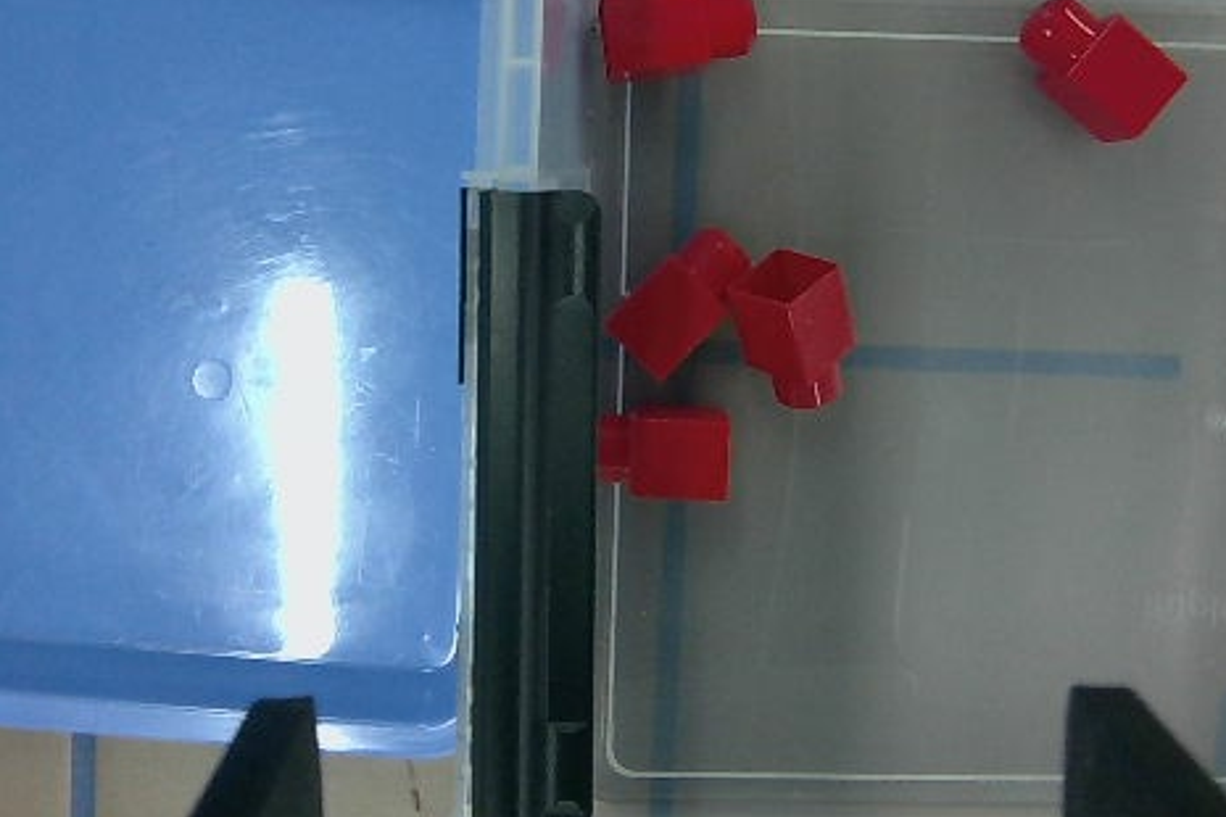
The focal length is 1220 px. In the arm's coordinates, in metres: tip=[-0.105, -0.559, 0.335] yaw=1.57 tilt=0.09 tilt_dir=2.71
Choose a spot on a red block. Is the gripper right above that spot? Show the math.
Red block: pixel (668, 451)
Where the gripper would land: (598, 396)
Error right in the image ≈ 0.025 m
Error up in the image ≈ -0.018 m
Image right, in the arm's axes = (cos(yaw), sin(yaw)) = (cos(1.57), sin(1.57)) = (0.001, 1.000)
Image up, in the arm's axes = (-sin(yaw), cos(yaw)) = (-1.000, 0.001)
Move = error right × image right + error up × image up = 0.025 × (0.001, 1.000) + (-0.018) × (-1.000, 0.001) = (0.018, 0.025) m
New position = tip + move = (-0.105, -0.559) + (0.018, 0.025) = (-0.087, -0.534) m
Distance to move = √(0.018² + 0.025²) = 0.031 m
Lined up (within 0.02 m)? 0.031 ≥ 0.02, so no
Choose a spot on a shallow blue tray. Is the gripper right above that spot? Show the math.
Shallow blue tray: pixel (170, 101)
Where the gripper would land: (598, 396)
Error right in the image ≈ -0.167 m
Error up in the image ≈ 0.121 m
Image right, in the arm's axes = (cos(yaw), sin(yaw)) = (cos(1.57), sin(1.57)) = (0.001, 1.000)
Image up, in the arm's axes = (-sin(yaw), cos(yaw)) = (-1.000, 0.001)
Move = error right × image right + error up × image up = -0.167 × (0.001, 1.000) + 0.121 × (-1.000, 0.001) = (-0.121, -0.167) m
New position = tip + move = (-0.105, -0.559) + (-0.121, -0.167) = (-0.226, -0.726) m
Distance to move = √((-0.121)² + (-0.167)²) = 0.206 m
Lined up (within 0.02 m)? 0.206 ≥ 0.02, so no
